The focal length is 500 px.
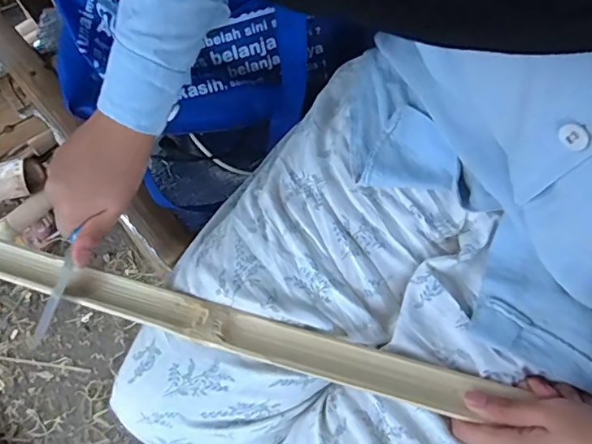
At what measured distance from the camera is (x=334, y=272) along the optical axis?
411 millimetres

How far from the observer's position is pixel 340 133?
434 mm

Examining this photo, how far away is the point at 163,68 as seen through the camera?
38.6 cm

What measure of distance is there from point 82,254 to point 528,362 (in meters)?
0.35

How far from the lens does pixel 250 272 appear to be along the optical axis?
0.41 meters

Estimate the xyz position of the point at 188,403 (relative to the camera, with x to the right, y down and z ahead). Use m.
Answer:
(-0.088, 0.147, 0.399)

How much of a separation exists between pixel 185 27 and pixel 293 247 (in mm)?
191

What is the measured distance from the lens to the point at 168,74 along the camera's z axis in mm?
390

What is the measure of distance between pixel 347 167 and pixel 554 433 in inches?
9.26

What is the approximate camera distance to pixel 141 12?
0.36 metres

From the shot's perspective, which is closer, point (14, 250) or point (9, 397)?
point (14, 250)

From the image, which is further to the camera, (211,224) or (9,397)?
(9,397)

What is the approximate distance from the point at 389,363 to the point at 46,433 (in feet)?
3.06

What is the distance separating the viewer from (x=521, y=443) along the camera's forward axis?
1.127ft

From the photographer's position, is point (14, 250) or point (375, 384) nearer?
point (375, 384)

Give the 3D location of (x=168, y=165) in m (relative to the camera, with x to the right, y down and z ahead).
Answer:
(-0.145, -0.064, 0.556)

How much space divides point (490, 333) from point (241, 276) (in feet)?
0.64

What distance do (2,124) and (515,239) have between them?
21.59 inches

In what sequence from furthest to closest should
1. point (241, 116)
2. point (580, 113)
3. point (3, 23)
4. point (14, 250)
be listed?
point (3, 23) → point (241, 116) → point (14, 250) → point (580, 113)

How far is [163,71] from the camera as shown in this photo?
38.7 cm

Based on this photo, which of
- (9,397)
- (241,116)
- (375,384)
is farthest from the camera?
(9,397)

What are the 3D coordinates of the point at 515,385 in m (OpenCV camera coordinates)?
(0.160, 0.121, 0.384)

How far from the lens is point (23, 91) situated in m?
0.55
